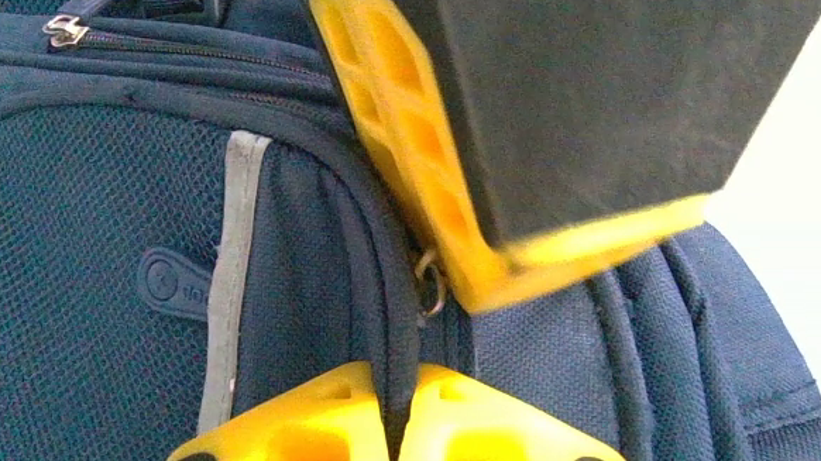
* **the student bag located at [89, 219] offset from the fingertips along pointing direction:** 3.2 centimetres
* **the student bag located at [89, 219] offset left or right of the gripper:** 6.4 centimetres to the left
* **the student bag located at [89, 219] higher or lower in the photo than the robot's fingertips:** higher
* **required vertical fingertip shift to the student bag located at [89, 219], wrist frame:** 1.6 centimetres up
